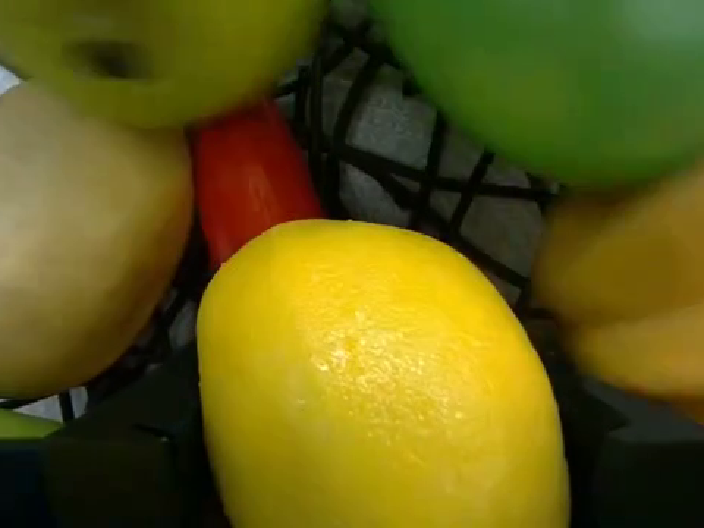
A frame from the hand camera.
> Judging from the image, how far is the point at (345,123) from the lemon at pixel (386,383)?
9.9 centimetres
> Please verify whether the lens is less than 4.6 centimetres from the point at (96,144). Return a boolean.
false
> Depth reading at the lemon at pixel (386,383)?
6.3 centimetres
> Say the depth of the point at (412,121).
14.2 centimetres
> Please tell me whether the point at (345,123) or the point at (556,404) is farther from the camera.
the point at (345,123)
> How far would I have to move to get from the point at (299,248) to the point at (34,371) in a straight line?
7.1 centimetres
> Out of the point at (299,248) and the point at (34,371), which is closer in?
the point at (299,248)
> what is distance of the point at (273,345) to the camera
6.5 centimetres
